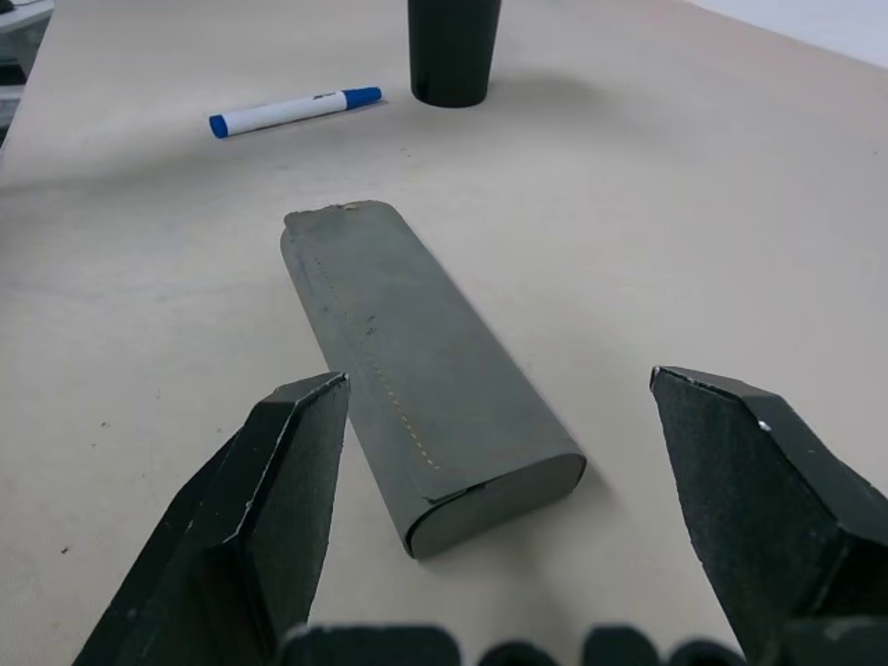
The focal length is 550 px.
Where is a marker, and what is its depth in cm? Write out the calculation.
Location: (294, 111)
Opposite edges: (211, 128), (381, 90)
Span in pixels = √((381 - 211)² + (128 - 90)²) = 174 px
Real span ≈ 11.4 cm
Depth = focal length × real span / span in pixels = 550 × 11.4 / 174 = 36.0 cm
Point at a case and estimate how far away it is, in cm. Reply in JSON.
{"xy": [415, 368], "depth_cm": 16.5}
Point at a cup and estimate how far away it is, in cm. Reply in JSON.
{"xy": [453, 49], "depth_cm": 34.5}
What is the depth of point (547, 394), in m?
0.20
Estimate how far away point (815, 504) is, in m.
0.06
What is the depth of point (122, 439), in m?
0.18
